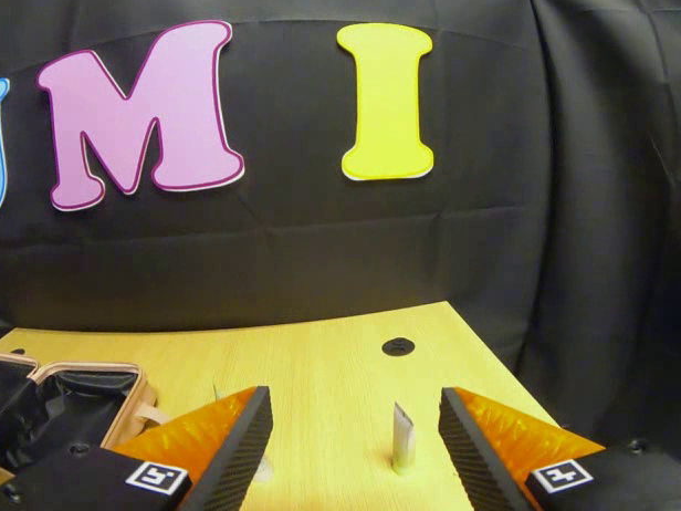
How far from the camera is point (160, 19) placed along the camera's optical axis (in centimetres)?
39.8

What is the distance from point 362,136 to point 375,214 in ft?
0.500

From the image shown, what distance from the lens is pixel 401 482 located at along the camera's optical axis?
308 mm

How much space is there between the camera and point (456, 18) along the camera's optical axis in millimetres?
488

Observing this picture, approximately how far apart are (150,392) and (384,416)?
353 millimetres

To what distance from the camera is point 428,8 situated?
47.4 cm

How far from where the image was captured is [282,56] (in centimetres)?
46.8

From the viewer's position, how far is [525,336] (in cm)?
76.6

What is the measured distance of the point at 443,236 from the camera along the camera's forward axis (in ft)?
2.128

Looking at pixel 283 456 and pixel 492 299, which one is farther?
pixel 492 299

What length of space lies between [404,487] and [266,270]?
45.7 centimetres

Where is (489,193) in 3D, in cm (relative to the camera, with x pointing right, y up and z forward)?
(28.4, 13.3, 62.6)

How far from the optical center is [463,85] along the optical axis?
54.0cm

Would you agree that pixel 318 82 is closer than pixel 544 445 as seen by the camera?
No

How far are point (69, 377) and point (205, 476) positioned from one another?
0.559 metres

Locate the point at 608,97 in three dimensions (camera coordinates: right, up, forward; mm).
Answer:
(515, 334, 467)

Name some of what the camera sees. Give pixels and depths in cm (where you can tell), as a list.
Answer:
- small suitcase (35, 399)
- small white skin care tube (402, 438): 29.5 cm

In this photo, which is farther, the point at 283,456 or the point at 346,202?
the point at 346,202
